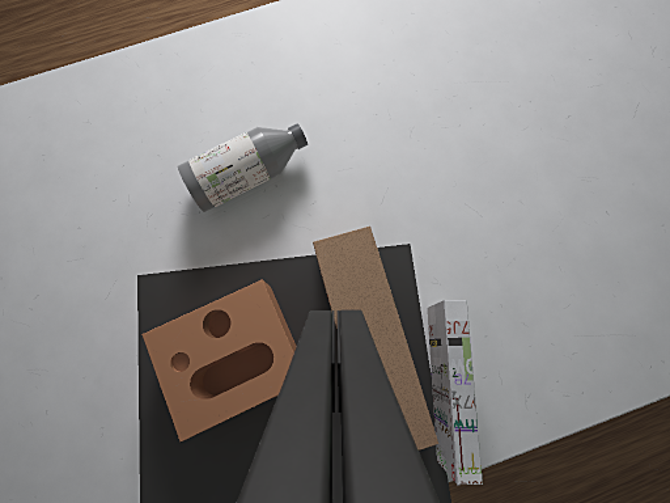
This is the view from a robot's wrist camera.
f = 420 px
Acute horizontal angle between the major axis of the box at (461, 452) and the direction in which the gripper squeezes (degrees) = 90
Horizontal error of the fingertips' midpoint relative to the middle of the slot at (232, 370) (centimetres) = 11.7
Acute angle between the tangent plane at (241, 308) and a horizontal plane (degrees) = 0
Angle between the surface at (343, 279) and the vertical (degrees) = 90
